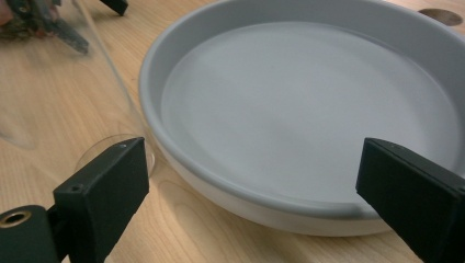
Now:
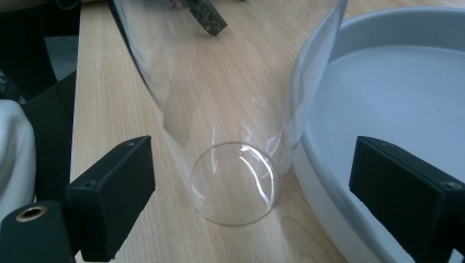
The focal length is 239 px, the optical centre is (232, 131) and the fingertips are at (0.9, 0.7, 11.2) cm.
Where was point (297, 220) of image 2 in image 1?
[172, 181]
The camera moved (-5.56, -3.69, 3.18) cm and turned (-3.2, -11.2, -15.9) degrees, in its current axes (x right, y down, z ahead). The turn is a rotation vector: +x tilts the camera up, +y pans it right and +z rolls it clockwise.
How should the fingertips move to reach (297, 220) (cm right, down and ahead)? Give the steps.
Same point in image 1: (172, 181)
Lens distortion: small
With the camera's turn undone = (172, 181) rotated by (3.2, 11.2, 15.9) degrees = (211, 155)
Parallax in x = 211 - 297 = -86 px
Pixels from centre = 211 - 232 = -21 px
Depth = (focal length · move right - pixels from centre · move ahead) / parallax = (239 · (-5.56) - (-21) · 3.18) / (-86) = (-1328.84 - (-66.78)) / (-86) = -1262.06 / (-86) = 14.7 cm
Right of the camera = (x - centre x) · depth / focal length = (297 - 232) · 14.7 / 239 = 4.0 cm
Down from the camera = (y - centre y) · depth / focal length = (220 - 131) · 14.7 / 239 = 5.5 cm
Offset = (right, down, depth) - fingertips = (4.0, 5.5, 14.7) - (0.9, 0.7, 11.2) = (3.1, 4.8, 3.5) cm
Between the fingers? no
